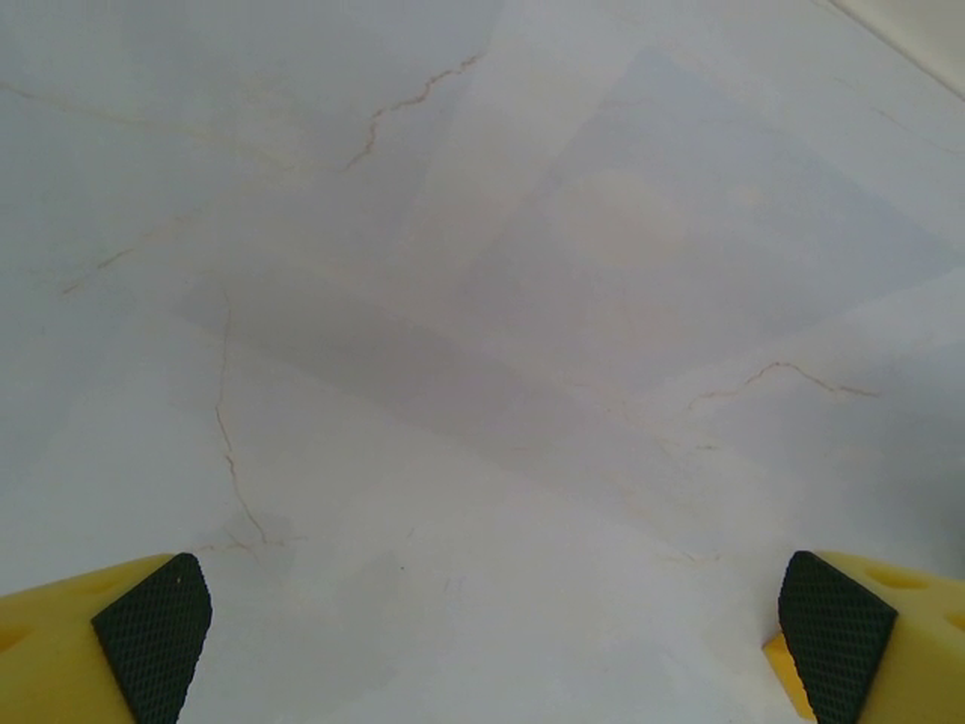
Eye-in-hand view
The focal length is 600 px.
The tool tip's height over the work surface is 117 millimetres.
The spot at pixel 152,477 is 0 millimetres above the work surface.
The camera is 210 millimetres above the work surface.
